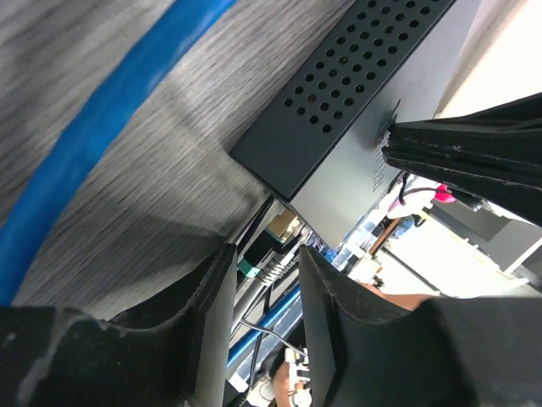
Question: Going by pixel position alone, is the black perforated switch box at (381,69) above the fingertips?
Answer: Yes.

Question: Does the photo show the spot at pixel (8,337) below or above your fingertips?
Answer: The spot at pixel (8,337) appears below the fingertips in the photo.

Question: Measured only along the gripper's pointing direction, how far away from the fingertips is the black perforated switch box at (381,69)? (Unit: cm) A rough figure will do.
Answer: 1cm in the pointing direction.

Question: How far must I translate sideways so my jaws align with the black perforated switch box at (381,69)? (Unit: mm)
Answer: 35mm to the right or so.

